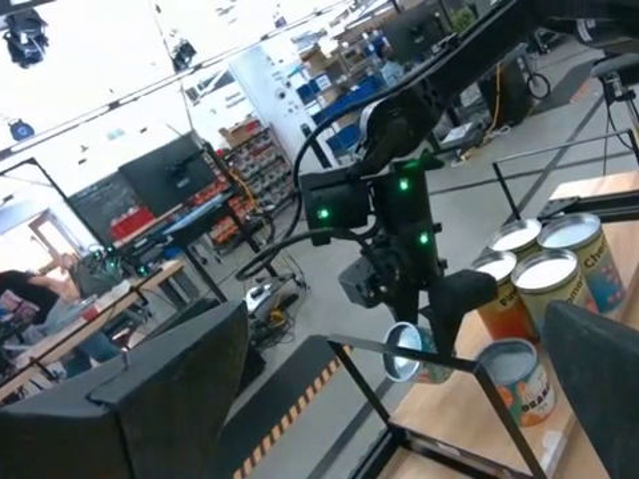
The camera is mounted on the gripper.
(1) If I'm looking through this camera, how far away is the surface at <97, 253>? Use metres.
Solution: 2.98 m
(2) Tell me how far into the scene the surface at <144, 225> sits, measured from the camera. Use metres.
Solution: 3.25 m
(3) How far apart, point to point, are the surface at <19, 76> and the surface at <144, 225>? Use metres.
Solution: 2.16 m
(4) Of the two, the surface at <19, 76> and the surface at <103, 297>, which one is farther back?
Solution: the surface at <19, 76>
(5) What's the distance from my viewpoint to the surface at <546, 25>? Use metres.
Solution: 0.40 m
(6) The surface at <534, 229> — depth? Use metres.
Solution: 0.50 m
